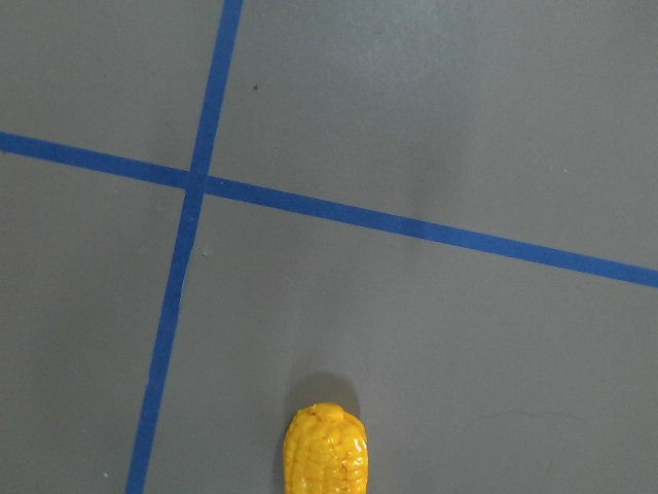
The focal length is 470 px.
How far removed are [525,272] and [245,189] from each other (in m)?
0.17

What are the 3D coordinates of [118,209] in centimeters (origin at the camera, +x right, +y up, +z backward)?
(-11.3, 1.9, -25.5)

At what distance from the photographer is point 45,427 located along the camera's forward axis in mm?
262

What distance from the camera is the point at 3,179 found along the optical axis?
25.1 cm

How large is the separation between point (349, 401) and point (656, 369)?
0.18 metres

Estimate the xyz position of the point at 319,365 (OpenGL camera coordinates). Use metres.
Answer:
(-0.006, -0.068, -0.268)

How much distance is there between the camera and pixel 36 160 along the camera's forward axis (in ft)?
0.82

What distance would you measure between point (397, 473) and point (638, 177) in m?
0.22

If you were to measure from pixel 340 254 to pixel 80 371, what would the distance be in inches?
6.18

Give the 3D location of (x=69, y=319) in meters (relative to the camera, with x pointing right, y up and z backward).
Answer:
(-0.142, -0.040, -0.258)

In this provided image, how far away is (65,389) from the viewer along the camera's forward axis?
10.27 inches

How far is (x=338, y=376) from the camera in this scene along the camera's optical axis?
0.27 m

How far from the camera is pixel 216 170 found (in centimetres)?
25.7

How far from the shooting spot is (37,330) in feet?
0.84

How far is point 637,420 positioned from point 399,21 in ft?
0.88

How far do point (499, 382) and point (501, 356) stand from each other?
15 millimetres

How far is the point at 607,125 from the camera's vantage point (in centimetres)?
26.6

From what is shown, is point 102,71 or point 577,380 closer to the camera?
point 102,71

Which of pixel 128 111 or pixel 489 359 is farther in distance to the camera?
pixel 489 359

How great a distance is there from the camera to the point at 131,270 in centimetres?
25.8
